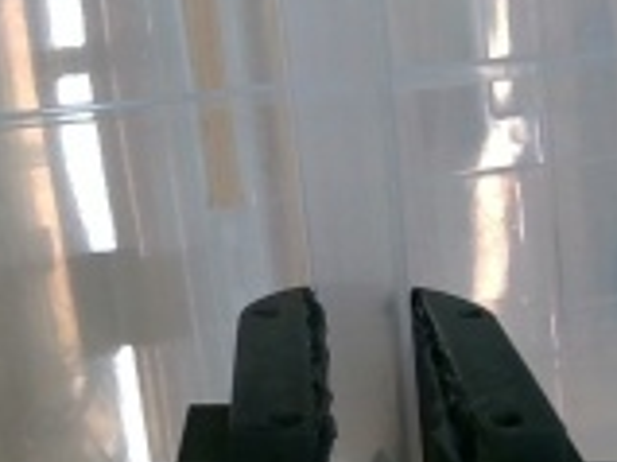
How far away from the viewer does the point at column 122, row 203 sit?

Around 25.5 centimetres

How much distance separates the camera from the point at column 129, row 172?

Around 25.6 centimetres

Estimate the distance between the camera and the point at column 52, row 405.

Around 24.5 centimetres

Find the distance between the point at column 102, row 359 and the camera.

Around 25.0 centimetres

Estimate how far from the lens the point at column 40, row 401 is.

Around 24.4 centimetres

How far would I have to move to get from the point at column 102, row 359 to the point at column 40, row 401 in a straight line?

Around 2.2 centimetres

Is the camera more than 52 centimetres away from the point at column 95, row 397? Answer yes or no.

No

Tell me how far into the scene the point at column 106, row 265 sits, measured from the camera.

Around 25.3 centimetres

